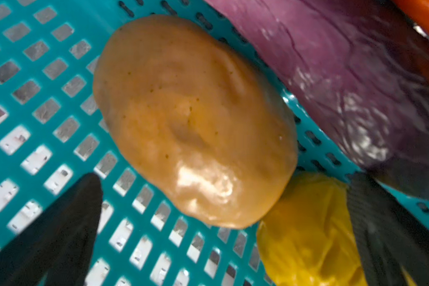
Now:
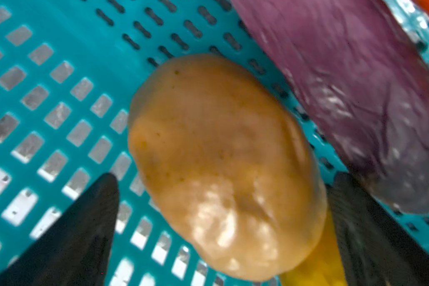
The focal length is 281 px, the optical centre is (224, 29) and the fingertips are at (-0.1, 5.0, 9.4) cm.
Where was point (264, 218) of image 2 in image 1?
[209, 153]
